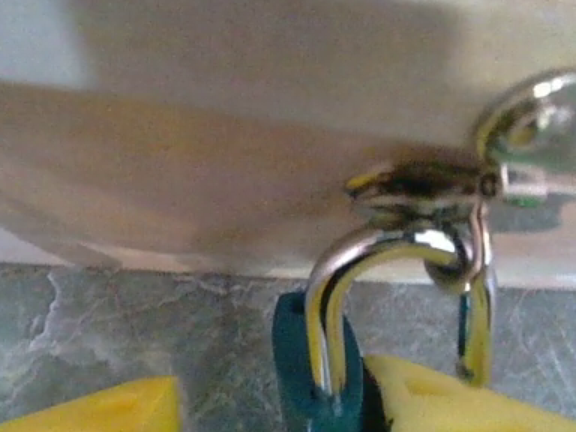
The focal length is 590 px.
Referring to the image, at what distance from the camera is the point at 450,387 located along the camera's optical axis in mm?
80

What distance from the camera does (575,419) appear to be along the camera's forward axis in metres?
0.127

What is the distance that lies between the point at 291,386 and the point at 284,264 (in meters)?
0.026

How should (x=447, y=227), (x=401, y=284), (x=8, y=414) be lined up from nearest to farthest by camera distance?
(x=447, y=227) < (x=8, y=414) < (x=401, y=284)

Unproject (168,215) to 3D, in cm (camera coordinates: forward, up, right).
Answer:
(7.6, 0.0, -1.6)

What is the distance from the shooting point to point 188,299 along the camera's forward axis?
107 millimetres

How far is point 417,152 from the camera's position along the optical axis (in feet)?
0.187

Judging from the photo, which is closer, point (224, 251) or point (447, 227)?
point (447, 227)

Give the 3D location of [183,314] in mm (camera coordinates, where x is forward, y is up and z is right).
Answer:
(106, -17, -19)

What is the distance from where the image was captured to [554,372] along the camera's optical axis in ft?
0.421

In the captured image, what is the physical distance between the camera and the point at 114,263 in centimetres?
10.0

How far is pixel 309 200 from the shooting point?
0.071 meters

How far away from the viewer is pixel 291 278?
0.371 feet

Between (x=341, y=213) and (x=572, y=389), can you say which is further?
(x=572, y=389)

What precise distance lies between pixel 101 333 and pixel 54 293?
0.010 m

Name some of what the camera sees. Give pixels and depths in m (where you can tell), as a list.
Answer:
- padlock [324, 429]: 0.079 m
- box [237, 6]

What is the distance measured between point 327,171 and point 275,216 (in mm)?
17
